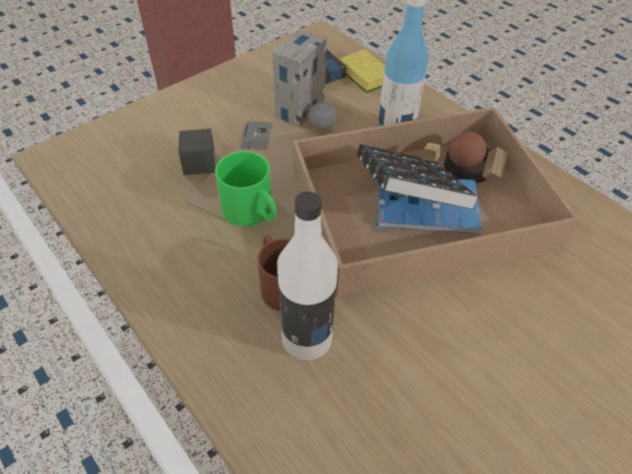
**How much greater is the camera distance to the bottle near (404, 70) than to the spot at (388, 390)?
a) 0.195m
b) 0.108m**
a)

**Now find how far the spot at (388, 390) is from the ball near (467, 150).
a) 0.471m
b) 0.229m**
a)

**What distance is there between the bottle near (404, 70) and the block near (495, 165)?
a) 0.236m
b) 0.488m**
a)

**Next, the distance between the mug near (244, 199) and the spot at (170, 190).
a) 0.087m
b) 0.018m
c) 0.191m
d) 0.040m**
c)

